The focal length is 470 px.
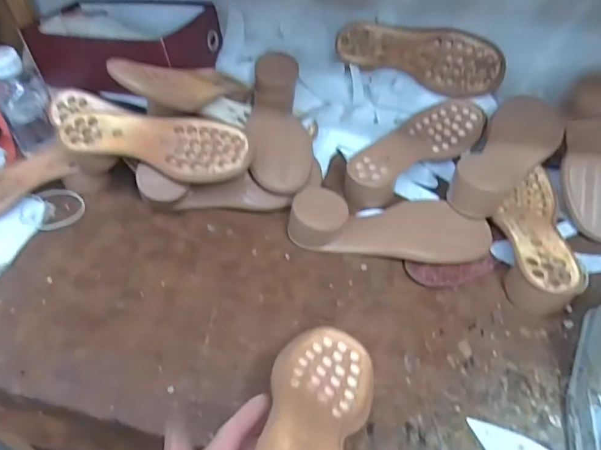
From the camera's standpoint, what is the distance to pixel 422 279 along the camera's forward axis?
557 mm

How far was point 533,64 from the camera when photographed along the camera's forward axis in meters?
0.720

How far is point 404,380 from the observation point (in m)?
0.480

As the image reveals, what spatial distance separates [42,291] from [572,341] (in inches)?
23.17

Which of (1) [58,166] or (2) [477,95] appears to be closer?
(1) [58,166]

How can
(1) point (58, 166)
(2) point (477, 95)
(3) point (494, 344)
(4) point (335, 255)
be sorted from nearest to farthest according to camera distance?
(3) point (494, 344) → (4) point (335, 255) → (1) point (58, 166) → (2) point (477, 95)

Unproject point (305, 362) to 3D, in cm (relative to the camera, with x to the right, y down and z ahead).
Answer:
(0.5, 13.0, 44.5)

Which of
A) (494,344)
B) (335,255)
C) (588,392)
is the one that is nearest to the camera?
(588,392)

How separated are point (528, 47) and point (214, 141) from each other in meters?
0.477

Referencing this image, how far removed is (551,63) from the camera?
2.348ft

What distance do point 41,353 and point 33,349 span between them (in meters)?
0.012

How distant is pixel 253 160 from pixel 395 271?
0.224m

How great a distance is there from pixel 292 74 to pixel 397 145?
188 millimetres

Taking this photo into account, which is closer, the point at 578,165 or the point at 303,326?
the point at 303,326

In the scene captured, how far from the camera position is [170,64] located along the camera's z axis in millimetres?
641

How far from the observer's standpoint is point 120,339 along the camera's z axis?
502 millimetres

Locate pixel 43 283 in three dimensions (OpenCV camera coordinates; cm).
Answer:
(-30.6, 6.9, 54.5)

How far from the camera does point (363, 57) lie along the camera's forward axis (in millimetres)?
718

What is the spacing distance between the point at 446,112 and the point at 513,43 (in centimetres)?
13.5

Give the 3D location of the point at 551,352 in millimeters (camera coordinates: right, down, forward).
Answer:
(258, 132, 506)

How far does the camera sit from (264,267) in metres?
0.568

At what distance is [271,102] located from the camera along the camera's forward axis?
0.705 metres

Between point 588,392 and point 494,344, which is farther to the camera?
point 494,344
